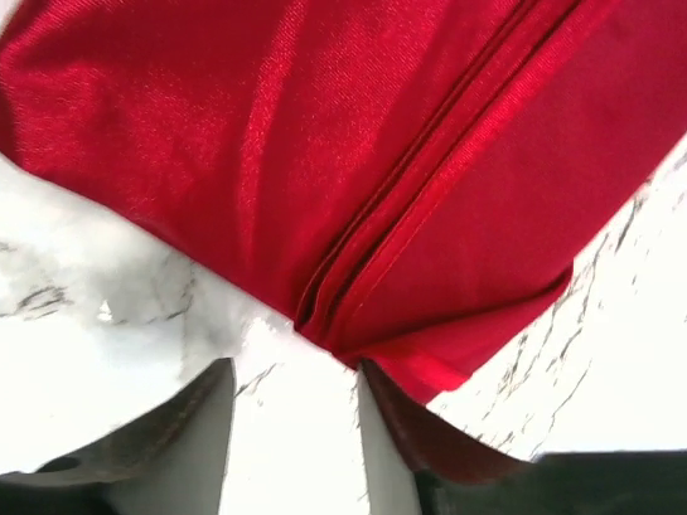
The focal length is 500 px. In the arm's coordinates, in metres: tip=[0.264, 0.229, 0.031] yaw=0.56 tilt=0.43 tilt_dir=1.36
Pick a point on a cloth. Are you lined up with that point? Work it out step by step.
Cloth: at (396, 169)
Going straight down, the gripper lands at: (278, 335)
Gap right in the image ≈ 0.037 m
Gap up in the image ≈ 0.053 m
Image right, in the arm's axes = (cos(yaw), sin(yaw)) = (cos(0.56), sin(0.56)) = (0.847, 0.531)
Image up, in the arm's axes = (-sin(yaw), cos(yaw)) = (-0.531, 0.847)
Move = gap right × image right + gap up × image up = 0.037 × (0.847, 0.531) + 0.053 × (-0.531, 0.847) = (0.003, 0.065) m
New position = tip + move = (0.264, 0.229) + (0.003, 0.065) = (0.267, 0.294) m
Distance to move = √(0.003² + 0.065²) = 0.065 m
Lined up (within 0.02 m)? 0.065 ≥ 0.02, so no
